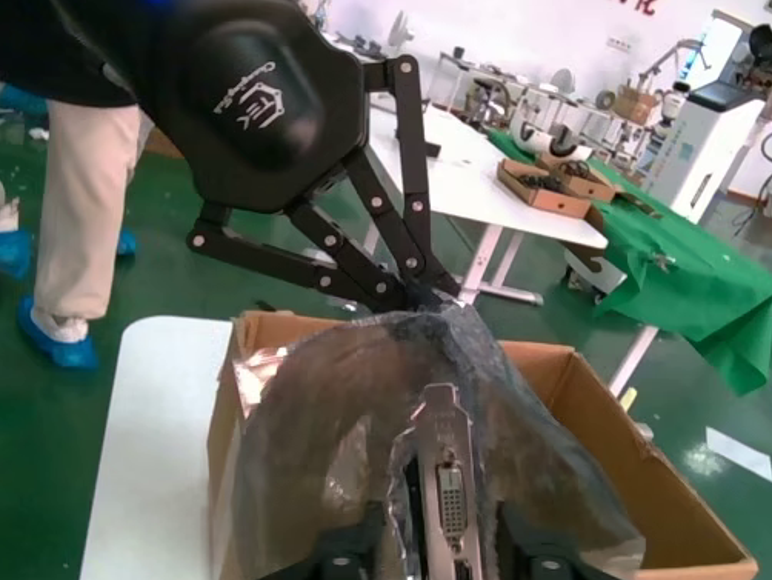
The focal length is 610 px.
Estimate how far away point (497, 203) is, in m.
1.558
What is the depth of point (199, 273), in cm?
221.3
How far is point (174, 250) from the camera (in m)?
2.303
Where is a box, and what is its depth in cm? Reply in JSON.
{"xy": [632, 103], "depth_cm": 551.3}
